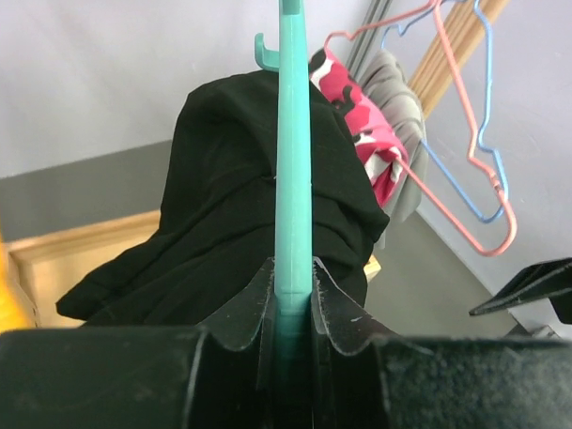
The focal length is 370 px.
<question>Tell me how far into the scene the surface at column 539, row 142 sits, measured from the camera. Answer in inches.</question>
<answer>25.7 inches.</answer>
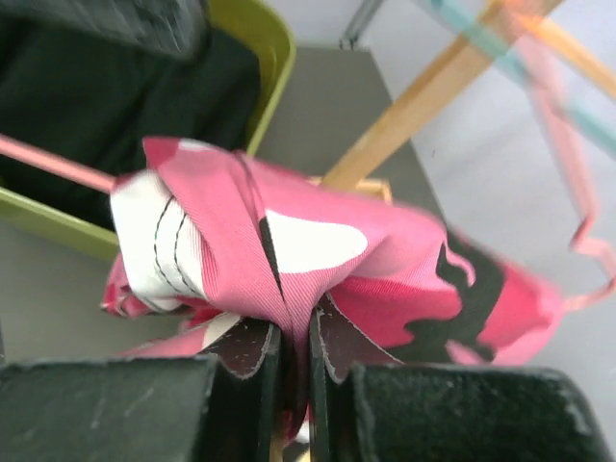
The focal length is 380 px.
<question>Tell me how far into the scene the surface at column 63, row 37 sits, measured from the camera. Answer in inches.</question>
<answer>12.5 inches.</answer>
